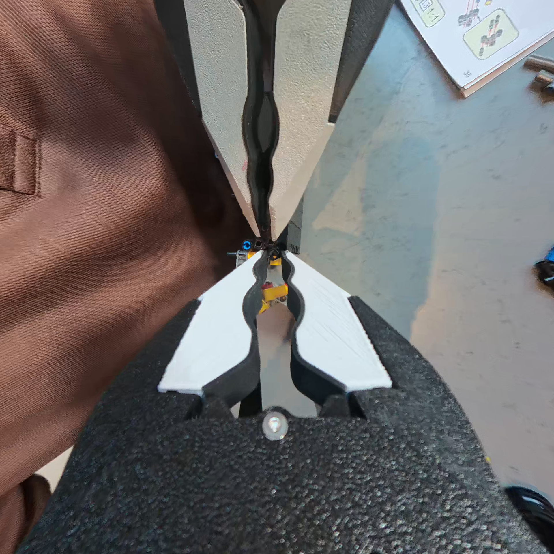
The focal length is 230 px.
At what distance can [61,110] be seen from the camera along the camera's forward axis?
4.33 inches

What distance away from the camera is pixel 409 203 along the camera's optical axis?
6.91 inches

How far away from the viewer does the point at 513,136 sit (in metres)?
0.146

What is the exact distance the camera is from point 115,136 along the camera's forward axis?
12.6 cm

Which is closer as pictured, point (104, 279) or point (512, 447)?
point (104, 279)

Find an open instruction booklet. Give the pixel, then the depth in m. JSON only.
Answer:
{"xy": [479, 36], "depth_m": 0.146}

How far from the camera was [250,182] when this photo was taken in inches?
4.55

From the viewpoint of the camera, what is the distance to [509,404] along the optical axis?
162 millimetres

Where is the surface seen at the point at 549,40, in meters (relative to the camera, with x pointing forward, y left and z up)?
(0.135, -0.158, 0.137)

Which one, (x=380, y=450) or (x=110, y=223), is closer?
(x=380, y=450)

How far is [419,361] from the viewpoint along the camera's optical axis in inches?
2.78

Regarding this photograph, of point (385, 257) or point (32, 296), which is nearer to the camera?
point (32, 296)

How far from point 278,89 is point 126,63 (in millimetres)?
98

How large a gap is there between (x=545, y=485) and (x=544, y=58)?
0.887ft

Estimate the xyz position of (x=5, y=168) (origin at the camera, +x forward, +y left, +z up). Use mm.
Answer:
(99, 116, 47)

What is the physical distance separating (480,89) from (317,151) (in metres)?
0.140

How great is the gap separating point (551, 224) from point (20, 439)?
326 millimetres

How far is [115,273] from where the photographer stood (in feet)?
0.445
